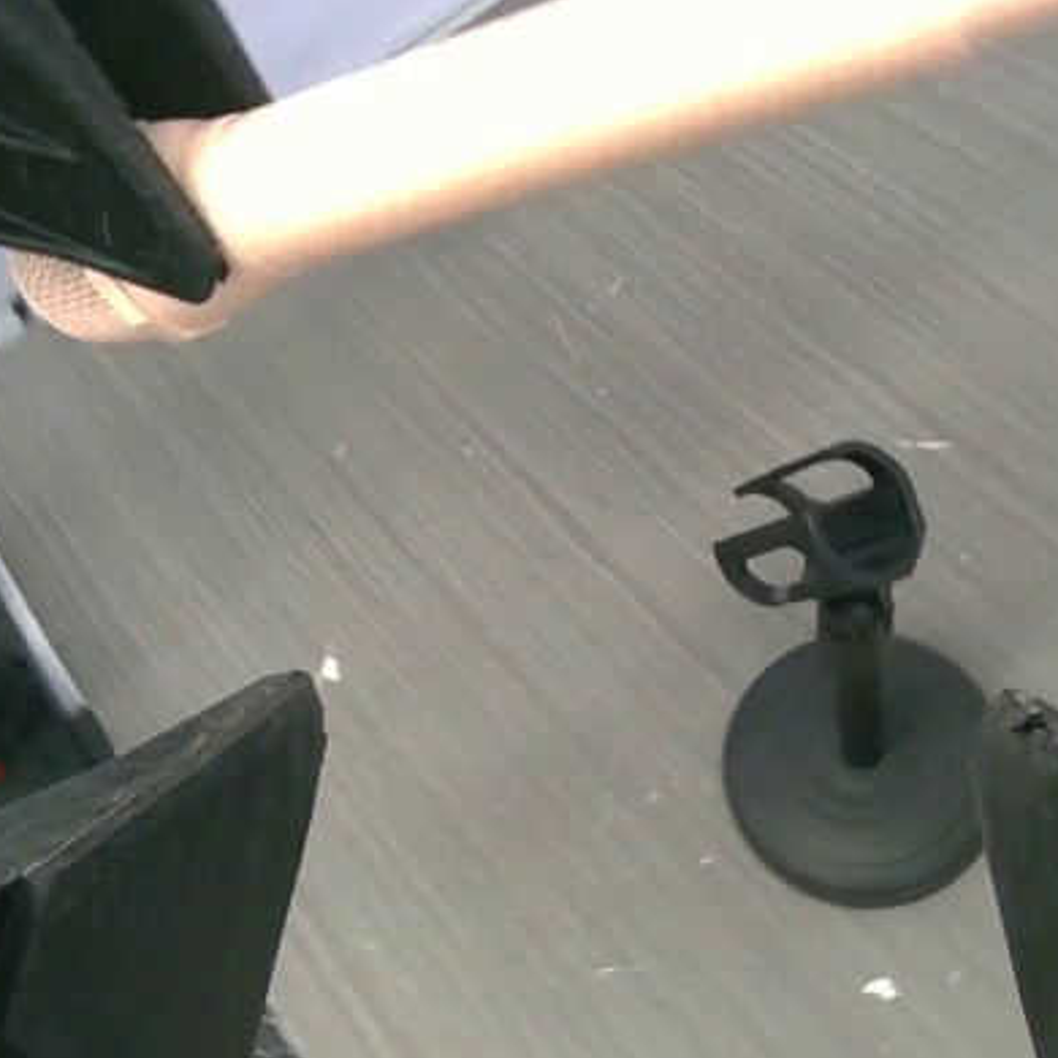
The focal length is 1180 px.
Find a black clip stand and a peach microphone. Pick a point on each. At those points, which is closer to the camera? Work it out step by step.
Black clip stand: pixel (850, 796), depth ≈ 45.4 cm
Peach microphone: pixel (834, 1), depth ≈ 19.7 cm
Compare the depths: 19.7 < 45.4
Closer: peach microphone
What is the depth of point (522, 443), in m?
0.582
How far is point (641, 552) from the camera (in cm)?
54.2
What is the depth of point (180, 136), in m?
0.245
